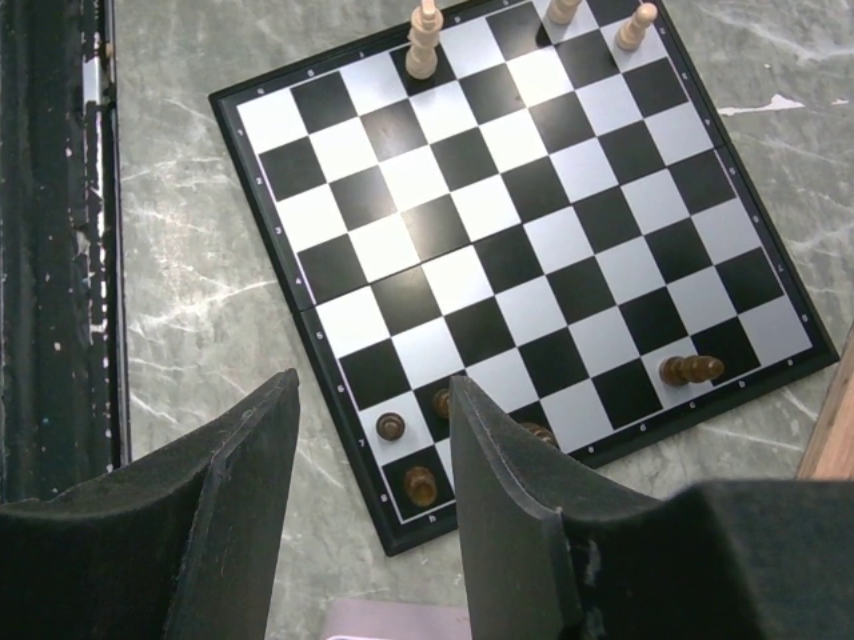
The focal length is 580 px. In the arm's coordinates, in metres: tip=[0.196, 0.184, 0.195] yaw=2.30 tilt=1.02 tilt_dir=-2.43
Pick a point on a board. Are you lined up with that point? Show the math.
Board: pixel (514, 223)
Spot straight below the gripper: (377, 396)
Gap right in the image ≈ 0.079 m
Gap up in the image ≈ 0.099 m
Image right, in the arm's axes = (cos(yaw), sin(yaw)) = (cos(2.30), sin(2.30)) = (-0.666, 0.746)
Image up, in the arm's axes = (-sin(yaw), cos(yaw)) = (-0.746, -0.666)
Move = gap right × image right + gap up × image up = 0.079 × (-0.666, 0.746) + 0.099 × (-0.746, -0.666) = (-0.126, -0.007) m
Target = tip + move = (0.196, 0.184) + (-0.126, -0.007) = (0.070, 0.177) m
Length of the move = √((-0.126)² + (-0.007)²) = 0.126 m
Lined up (within 0.02 m)? 0.126 ≥ 0.02, so no
